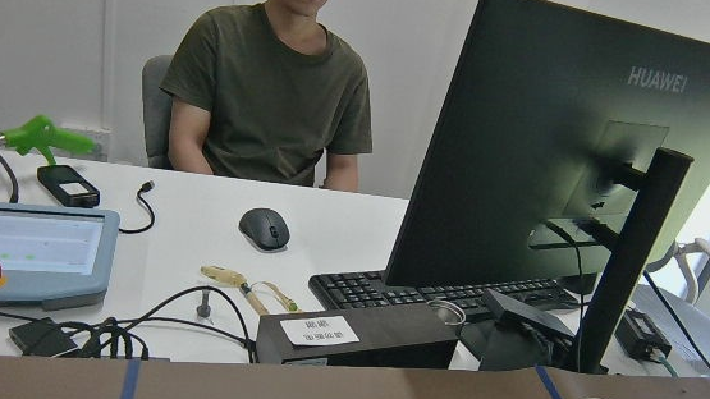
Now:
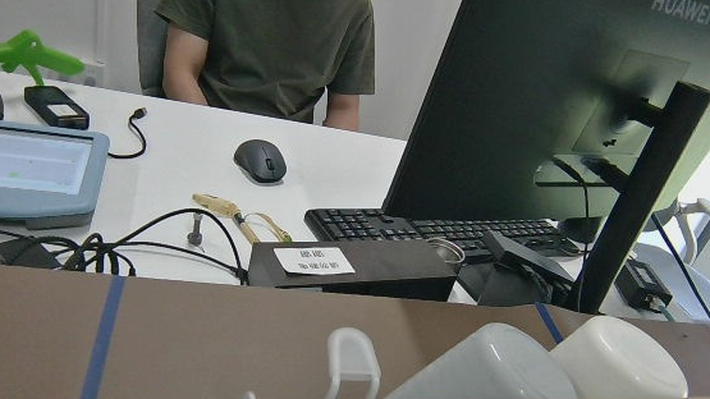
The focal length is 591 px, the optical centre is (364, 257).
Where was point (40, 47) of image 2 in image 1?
[52, 130]
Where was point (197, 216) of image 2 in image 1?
[206, 291]
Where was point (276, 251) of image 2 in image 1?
[283, 323]
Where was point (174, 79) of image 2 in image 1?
[179, 149]
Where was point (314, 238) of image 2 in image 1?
[318, 305]
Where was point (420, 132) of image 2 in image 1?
[417, 203]
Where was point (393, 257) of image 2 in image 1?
[395, 323]
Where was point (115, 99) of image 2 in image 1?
[124, 173]
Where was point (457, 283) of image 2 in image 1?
[460, 343]
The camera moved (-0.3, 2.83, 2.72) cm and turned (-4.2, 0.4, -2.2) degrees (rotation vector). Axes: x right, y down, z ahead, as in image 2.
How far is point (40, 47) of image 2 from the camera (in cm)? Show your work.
In image 1: (52, 130)
Lens distortion: small
Without the rotation = (52, 130) rotated by (4.2, -0.4, 2.2) degrees = (47, 71)
Disparity in y = 71 - 47 = 24 px
Pixels from centre = 71 - 257 = -186 px
Depth = (focal length * move down - pixels from centre * move ahead) / disparity = (591 * 2.83 - (-186) * 2.72) / 24 = (1672.53 - (-505.92)) / 24 = 2178.45 / 24 = 90.8 cm
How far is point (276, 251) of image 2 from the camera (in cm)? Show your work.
In image 1: (283, 323)
Lens distortion: small
Without the rotation = (283, 323) rotated by (4.2, -0.4, 2.2) degrees = (278, 276)
Disparity in y = 276 - 251 = 25 px
Pixels from centre = 276 - 257 = 19 px
Depth = (focal length * move down - pixels from centre * move ahead) / disparity = (591 * 2.83 - 19 * 2.72) / 25 = (1672.53 - 51.68) / 25 = 1620.85 / 25 = 64.8 cm
